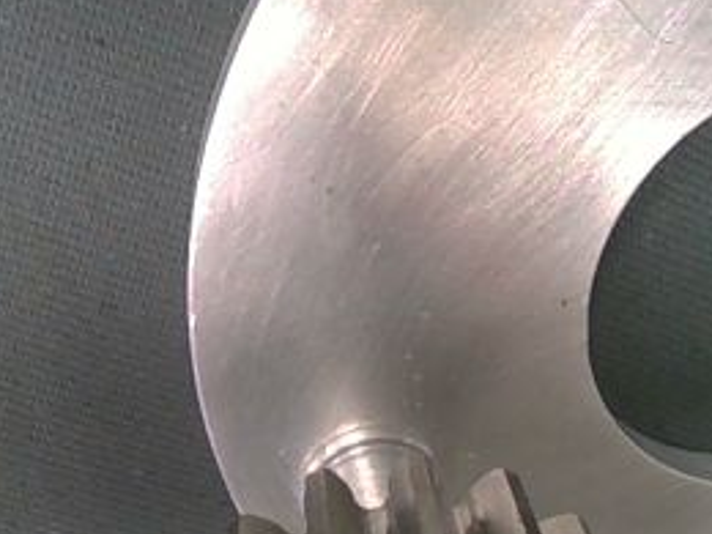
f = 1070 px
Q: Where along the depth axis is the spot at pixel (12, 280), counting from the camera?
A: Maybe 12.0 cm.
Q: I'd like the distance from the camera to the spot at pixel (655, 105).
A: The spot at pixel (655, 105) sits about 11.6 cm away.
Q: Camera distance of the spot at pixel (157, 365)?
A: Estimated at 12.6 cm.
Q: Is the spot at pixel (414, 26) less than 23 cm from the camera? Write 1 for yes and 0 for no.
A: 1
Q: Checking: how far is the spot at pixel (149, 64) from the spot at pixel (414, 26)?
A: About 2.8 cm.
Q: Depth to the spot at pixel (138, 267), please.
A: 12.1 cm from the camera.
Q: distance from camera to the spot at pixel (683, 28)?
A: About 11.4 cm from the camera.
